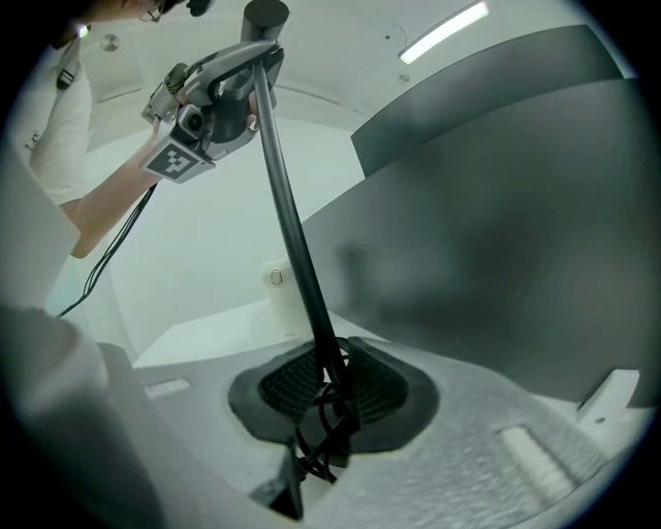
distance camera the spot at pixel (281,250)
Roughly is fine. 55 in.
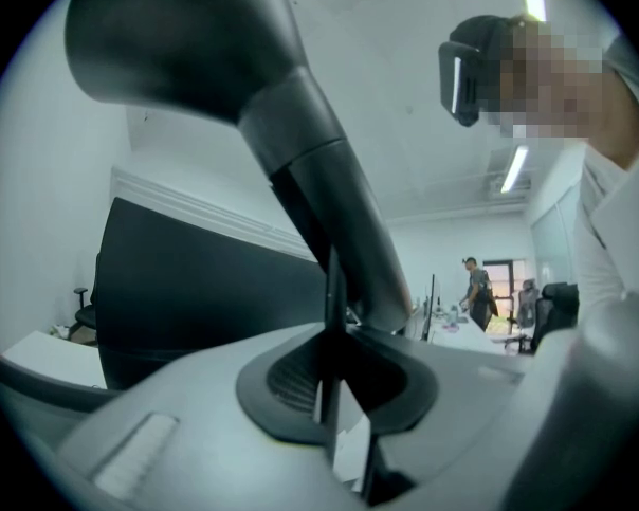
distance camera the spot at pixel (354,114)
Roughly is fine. 75 in.
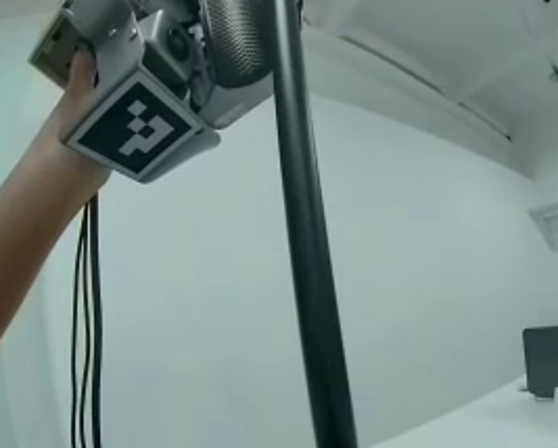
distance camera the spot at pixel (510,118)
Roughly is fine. 138 in.
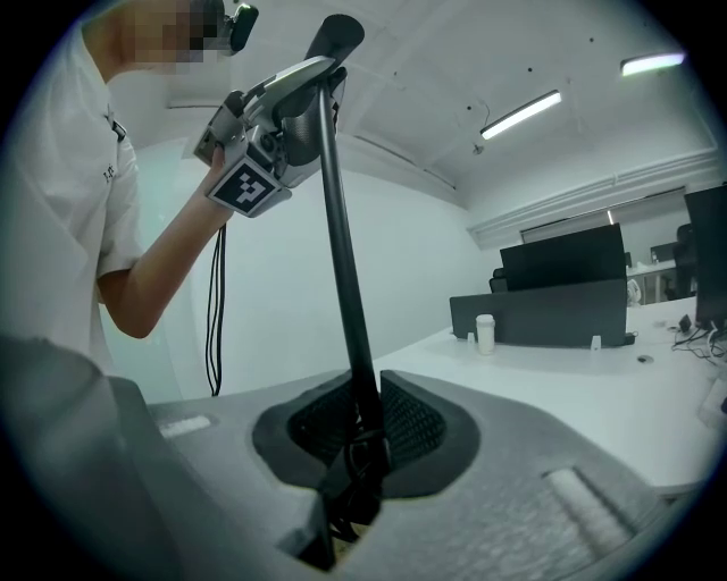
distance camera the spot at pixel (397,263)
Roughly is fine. 76 in.
